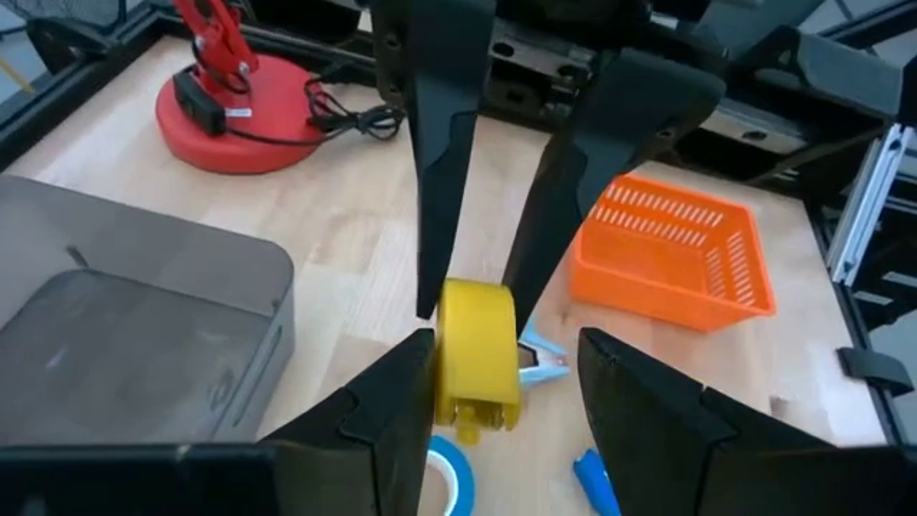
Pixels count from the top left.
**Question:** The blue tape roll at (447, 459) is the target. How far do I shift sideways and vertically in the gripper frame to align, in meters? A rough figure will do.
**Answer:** Left 0.02m / down 0.14m.

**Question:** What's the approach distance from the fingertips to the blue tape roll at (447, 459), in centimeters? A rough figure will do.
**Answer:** Approximately 12cm.

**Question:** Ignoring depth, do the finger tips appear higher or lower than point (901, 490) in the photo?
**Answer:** Higher.

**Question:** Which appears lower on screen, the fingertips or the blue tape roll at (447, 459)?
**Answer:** The blue tape roll at (447, 459).

